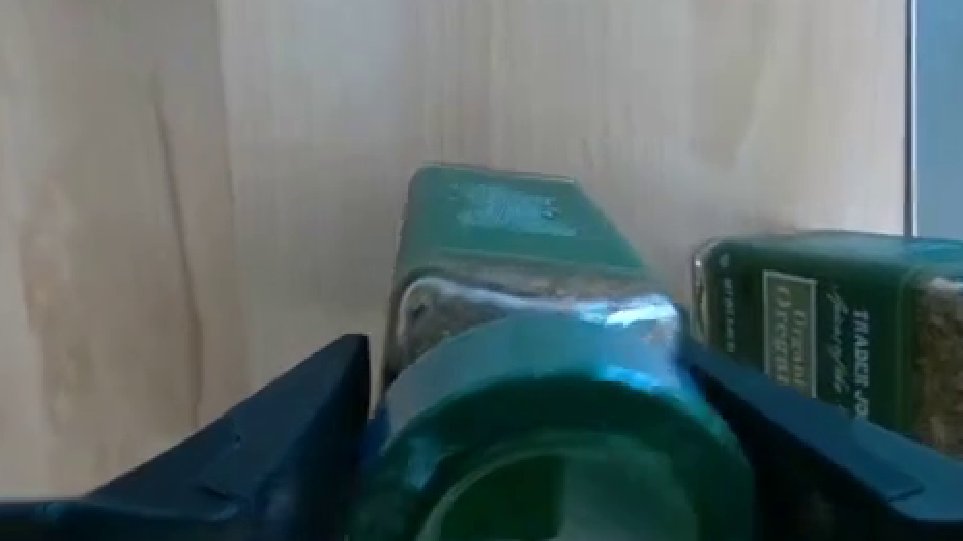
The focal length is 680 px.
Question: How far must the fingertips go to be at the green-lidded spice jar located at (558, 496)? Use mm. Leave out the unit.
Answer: 38

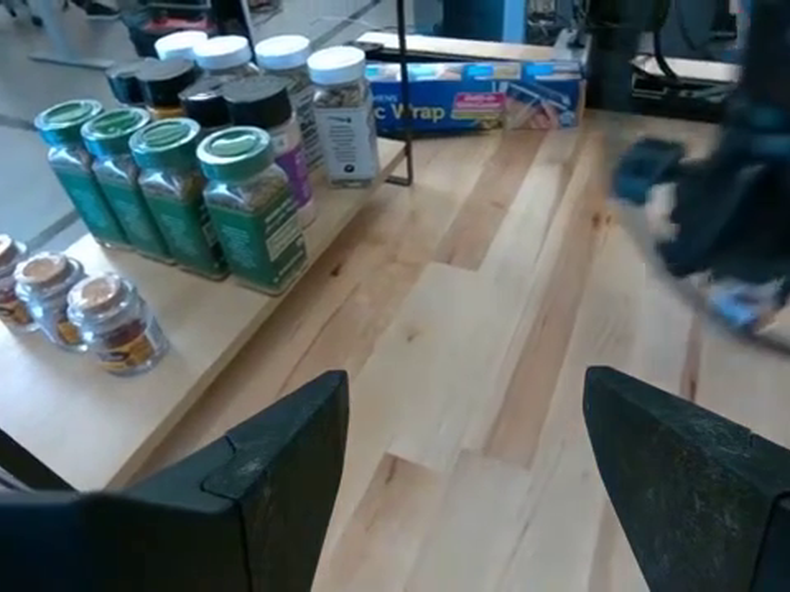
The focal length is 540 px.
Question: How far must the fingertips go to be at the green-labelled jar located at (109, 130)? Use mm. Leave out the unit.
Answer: 336

